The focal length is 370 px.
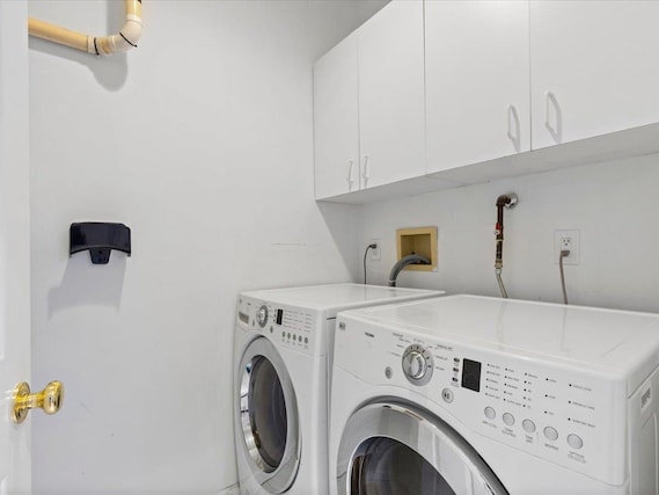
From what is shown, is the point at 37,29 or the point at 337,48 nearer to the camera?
the point at 37,29

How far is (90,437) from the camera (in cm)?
129

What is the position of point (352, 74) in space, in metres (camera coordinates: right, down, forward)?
(0.10, -0.73, 1.57)

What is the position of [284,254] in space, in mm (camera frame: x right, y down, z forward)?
(-207, 31, 1739)

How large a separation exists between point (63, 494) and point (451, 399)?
1312mm

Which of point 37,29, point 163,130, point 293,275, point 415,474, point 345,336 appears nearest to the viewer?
point 415,474

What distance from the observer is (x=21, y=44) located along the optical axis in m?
0.68

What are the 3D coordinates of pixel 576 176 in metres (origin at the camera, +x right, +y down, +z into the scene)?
(0.80, -0.23, 1.18)

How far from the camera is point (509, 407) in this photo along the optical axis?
1.99ft

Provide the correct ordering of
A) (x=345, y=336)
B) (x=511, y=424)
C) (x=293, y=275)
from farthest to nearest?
1. (x=293, y=275)
2. (x=345, y=336)
3. (x=511, y=424)

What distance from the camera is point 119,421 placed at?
4.41 ft

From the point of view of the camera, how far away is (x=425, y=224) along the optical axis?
1.65 meters

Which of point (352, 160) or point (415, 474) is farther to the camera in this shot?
point (352, 160)

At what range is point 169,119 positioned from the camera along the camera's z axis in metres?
1.46

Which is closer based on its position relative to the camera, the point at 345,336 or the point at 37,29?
the point at 345,336

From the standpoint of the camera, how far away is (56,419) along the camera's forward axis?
1240 millimetres

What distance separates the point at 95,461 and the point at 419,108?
163 centimetres

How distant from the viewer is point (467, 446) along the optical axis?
0.67 m

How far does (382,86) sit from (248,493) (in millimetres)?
1643

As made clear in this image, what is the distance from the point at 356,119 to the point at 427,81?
1.26 feet

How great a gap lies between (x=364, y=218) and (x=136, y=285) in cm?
111

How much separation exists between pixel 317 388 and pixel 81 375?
821 millimetres

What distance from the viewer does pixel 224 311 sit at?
61.6 inches
